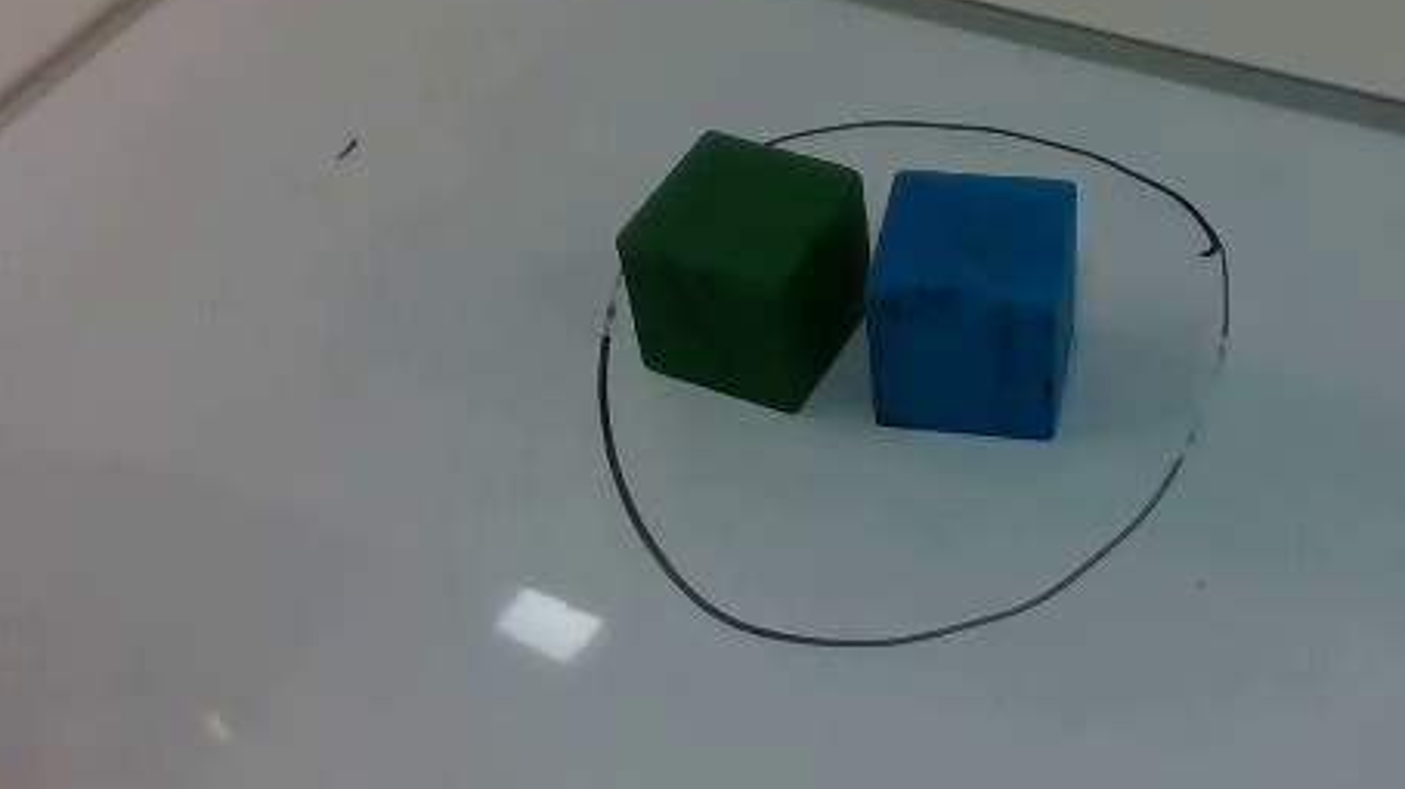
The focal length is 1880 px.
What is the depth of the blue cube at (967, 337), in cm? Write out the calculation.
Real size ≈ 6.7 cm
Edges: (962, 431), (978, 178)
Size in the image = √((978 − 962)² + (431 − 178)²) = 254 px
Depth = focal length × real size / size in the image = 1880 × 6.7 / 254 = 49.6 cm
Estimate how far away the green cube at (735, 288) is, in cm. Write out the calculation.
Real size ≈ 6.6 cm
Edges: (708, 385), (775, 150)
Size in the image = √((775 − 708)² + (385 − 150)²) = 244 px
Depth = focal length × real size / size in the image = 1880 × 6.6 / 244 = 50.9 cm
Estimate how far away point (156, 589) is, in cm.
48.8
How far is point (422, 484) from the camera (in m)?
0.509
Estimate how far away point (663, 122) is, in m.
0.610
